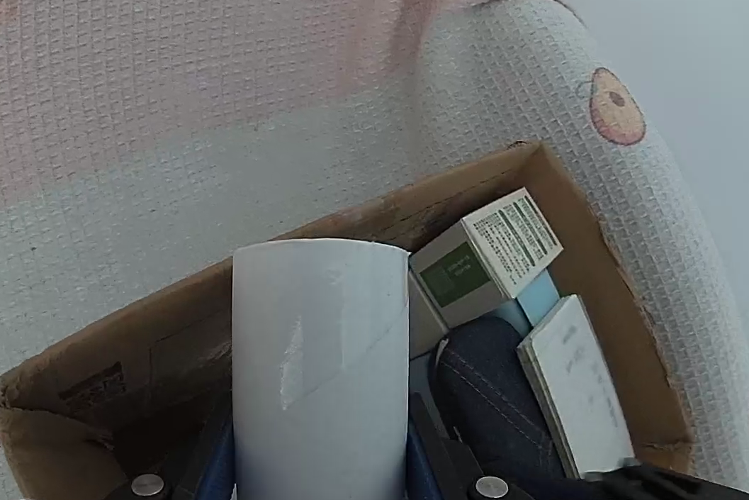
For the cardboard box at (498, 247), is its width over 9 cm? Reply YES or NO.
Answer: NO
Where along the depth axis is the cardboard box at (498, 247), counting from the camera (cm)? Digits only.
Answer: 18.5
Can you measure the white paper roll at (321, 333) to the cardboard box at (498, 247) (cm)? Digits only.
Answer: 12.3
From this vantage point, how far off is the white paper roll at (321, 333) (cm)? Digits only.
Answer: 9.6
